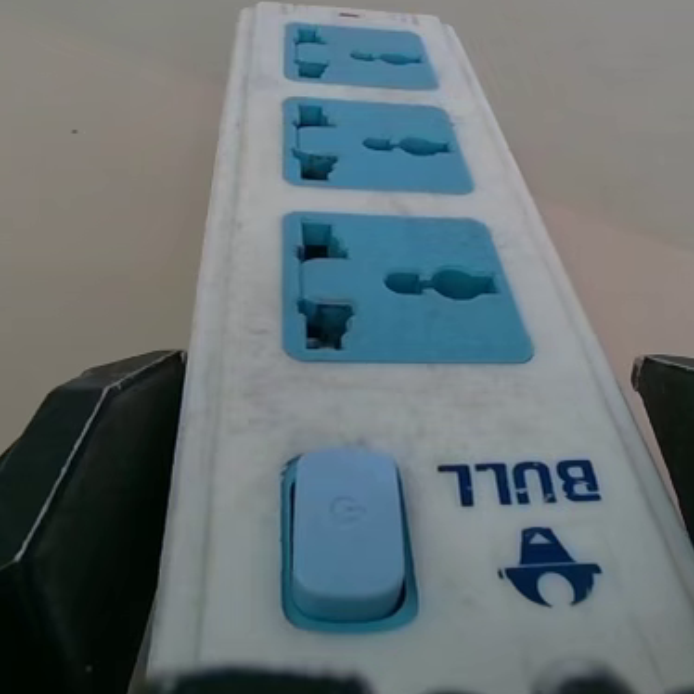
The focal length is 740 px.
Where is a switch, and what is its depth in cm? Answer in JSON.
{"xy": [349, 563], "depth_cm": 6.6}
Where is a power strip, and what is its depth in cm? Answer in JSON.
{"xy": [411, 448], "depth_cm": 7.9}
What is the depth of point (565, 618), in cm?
6.7
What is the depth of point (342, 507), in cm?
7.0
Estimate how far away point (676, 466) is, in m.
0.090
